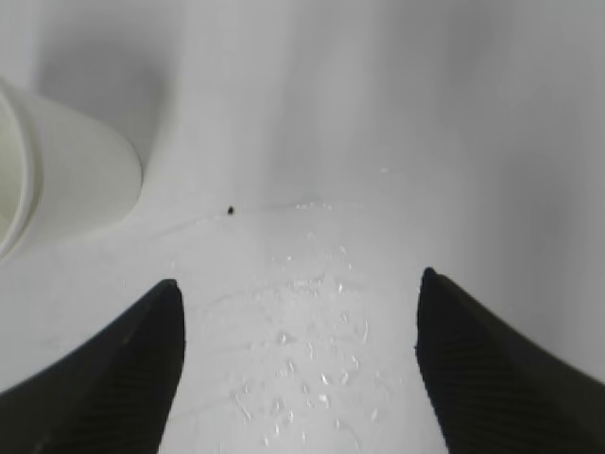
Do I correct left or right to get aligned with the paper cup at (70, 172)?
left
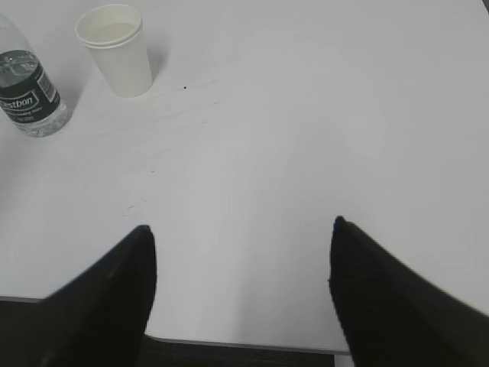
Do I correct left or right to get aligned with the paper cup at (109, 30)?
left
